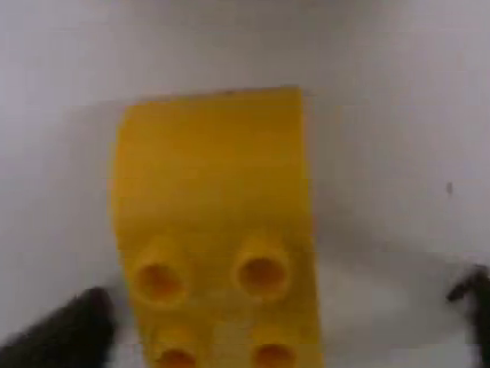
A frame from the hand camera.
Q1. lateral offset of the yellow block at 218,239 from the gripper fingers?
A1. Maybe 1.1 centimeters to the left.

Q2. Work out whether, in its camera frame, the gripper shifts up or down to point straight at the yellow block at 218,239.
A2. Up, as the camera sees it.

